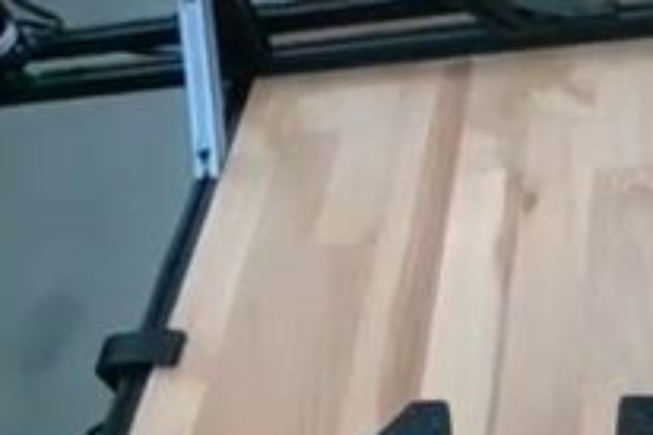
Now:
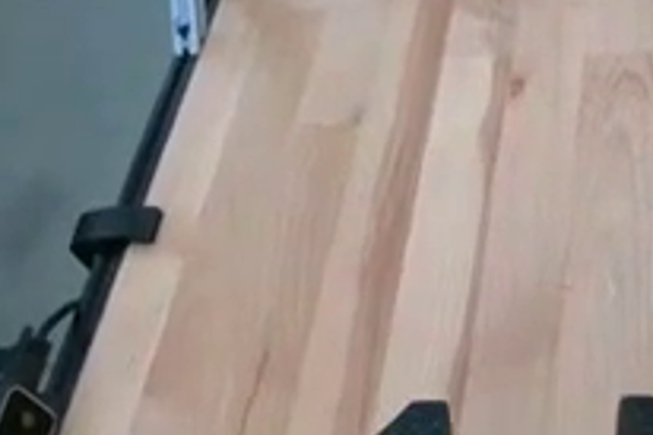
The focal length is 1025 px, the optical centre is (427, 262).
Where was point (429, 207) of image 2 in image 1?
[446, 323]
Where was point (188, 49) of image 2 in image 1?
[208, 172]
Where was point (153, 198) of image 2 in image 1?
[176, 321]
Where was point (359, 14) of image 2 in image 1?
[373, 134]
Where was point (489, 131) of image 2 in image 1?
[503, 246]
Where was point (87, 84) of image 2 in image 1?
[108, 198]
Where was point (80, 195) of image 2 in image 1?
[103, 313]
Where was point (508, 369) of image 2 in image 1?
out of view
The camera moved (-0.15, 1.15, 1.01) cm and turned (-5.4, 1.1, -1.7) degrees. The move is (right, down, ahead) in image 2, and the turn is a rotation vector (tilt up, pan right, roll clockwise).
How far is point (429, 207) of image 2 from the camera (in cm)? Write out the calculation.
In image 1: (446, 323)
Lens distortion: small
Corrected for the turn = (446, 323) rotated by (5.4, -1.1, 1.7) degrees = (426, 227)
Shift in y = 227 - 207 = 20 px
Pixels from centre = 227 - 262 = -35 px
Depth = (focal length * move down - pixels from centre * move ahead) / shift = (1025 * 1.15 - (-35) * 1.01) / 20 = (1178.75 - (-35.35)) / 20 = 1214.1 / 20 = 60.7 cm
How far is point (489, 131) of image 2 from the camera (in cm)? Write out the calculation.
In image 1: (503, 246)
Lens distortion: small
Corrected for the turn = (503, 246) rotated by (5.4, -1.1, 1.7) degrees = (485, 151)
Shift in y = 151 - 131 = 20 px
Pixels from centre = 151 - 262 = -111 px
Depth = (focal length * move down - pixels from centre * move ahead) / shift = (1025 * 1.15 - (-111) * 1.01) / 20 = (1178.75 - (-112.11)) / 20 = 1290.86 / 20 = 64.5 cm
